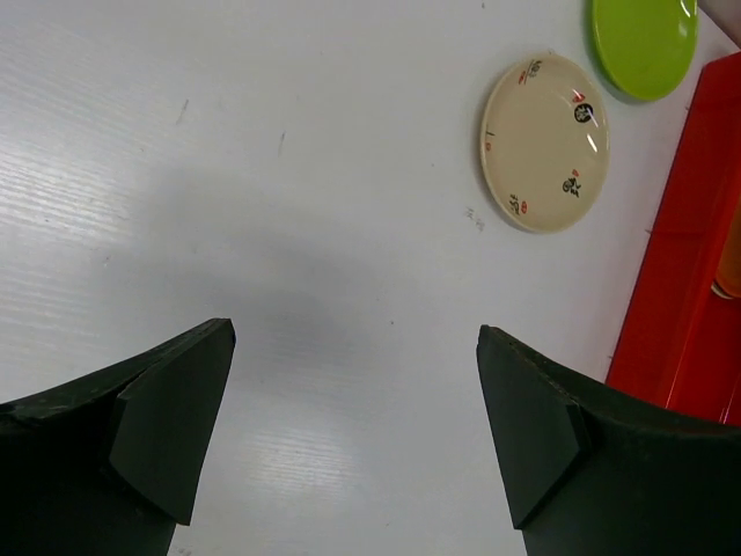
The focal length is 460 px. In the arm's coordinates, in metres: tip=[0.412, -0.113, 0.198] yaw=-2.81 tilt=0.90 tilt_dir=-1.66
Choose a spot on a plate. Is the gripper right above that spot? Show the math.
Plate: pixel (544, 126)
Spot straight below the gripper: (241, 284)
Offset right in the picture ≈ 0.268 m
Offset up in the picture ≈ 0.134 m
Picture right, in the arm's axes = (cos(yaw), sin(yaw)) = (cos(-2.81), sin(-2.81)) = (-0.946, -0.326)
Picture up, in the arm's axes = (-sin(yaw), cos(yaw)) = (0.326, -0.946)
Move = offset right · picture right + offset up · picture up = 0.268 · (-0.946, -0.326) + 0.134 · (0.326, -0.946) = (-0.210, -0.214) m
New position = tip + move = (0.412, -0.113) + (-0.210, -0.214) = (0.202, -0.327) m
Length of the move = √((-0.210)² + (-0.214)²) = 0.300 m
Lined up (within 0.02 m)? 0.300 ≥ 0.02, so no
